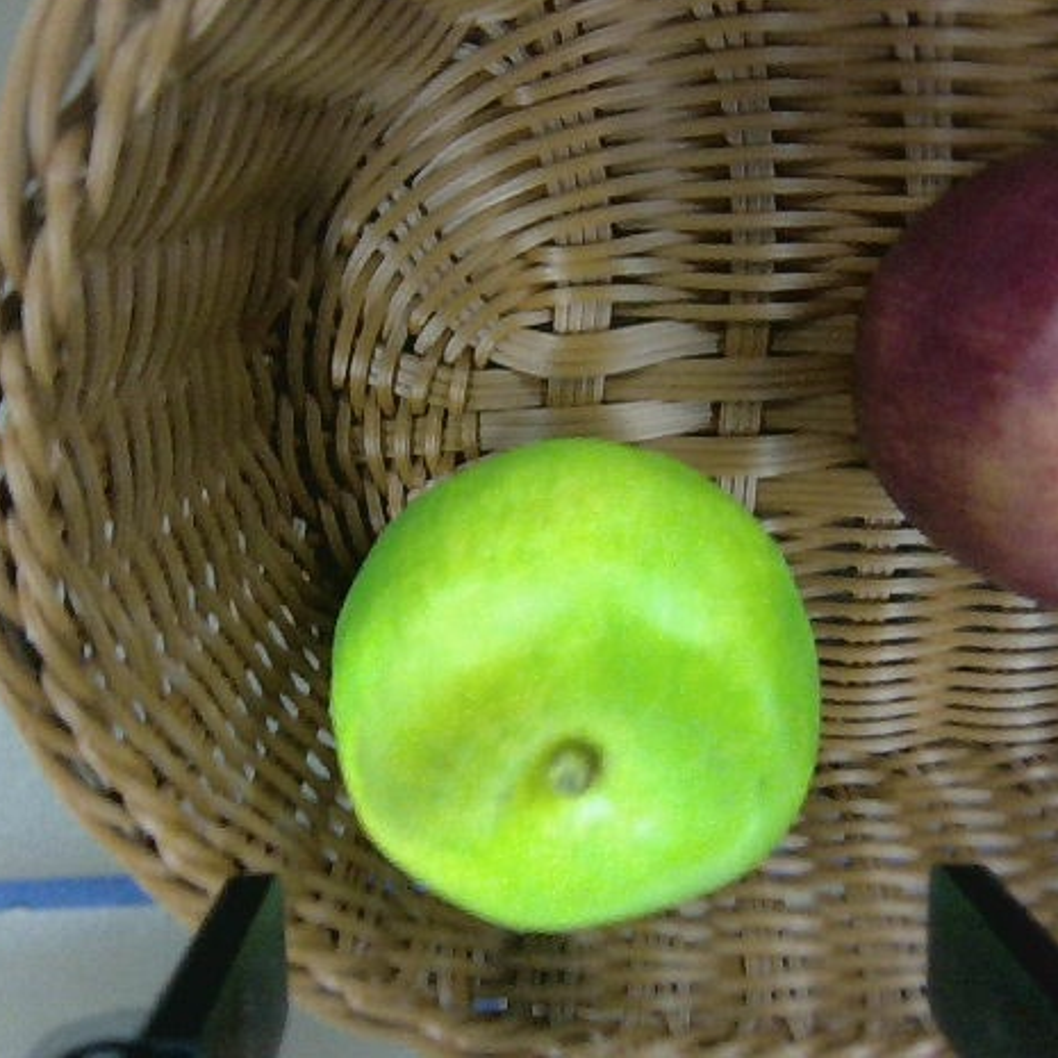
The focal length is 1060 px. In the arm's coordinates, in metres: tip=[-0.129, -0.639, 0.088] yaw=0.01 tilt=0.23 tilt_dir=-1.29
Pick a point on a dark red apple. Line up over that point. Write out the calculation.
Dark red apple: at (1050, 351)
Spot straight below the gripper: (598, 888)
Gap right in the image ≈ 0.066 m
Gap up in the image ≈ 0.078 m
Image right, in the arm's axes = (cos(yaw), sin(yaw)) = (cos(0.01), sin(0.01)) = (1.000, 0.010)
Image up, in the arm's axes = (-sin(yaw), cos(yaw)) = (-0.010, 1.000)
Move = gap right * image right + gap up * image up = 0.066 * (1.000, 0.010) + 0.078 * (-0.010, 1.000) = (0.065, 0.079) m
New position = tip + move = (-0.129, -0.639) + (0.065, 0.079) = (-0.064, -0.560) m
Distance to move = sqrt(0.065^2 + 0.079^2) = 0.102 m
Lined up before the move (within 0.02 m)? 0.102 >= 0.02, so no
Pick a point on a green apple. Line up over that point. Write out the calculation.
Green apple: at (574, 676)
Spot straight below the gripper: (598, 888)
Gap right in the image ≈ -0.004 m
Gap up in the image ≈ 0.037 m
Image right, in the arm's axes = (cos(yaw), sin(yaw)) = (cos(0.01), sin(0.01)) = (1.000, 0.010)
Image up, in the arm's axes = (-sin(yaw), cos(yaw)) = (-0.010, 1.000)
Move = gap right * image right + gap up * image up = -0.004 * (1.000, 0.010) + 0.037 * (-0.010, 1.000) = (-0.004, 0.037) m
New position = tip + move = (-0.129, -0.639) + (-0.004, 0.037) = (-0.133, -0.602) m
Distance to move = sqrt((-0.004)^2 + 0.037^2) = 0.037 m
Lined up before the move (within 0.02 m)? 0.037 >= 0.02, so no
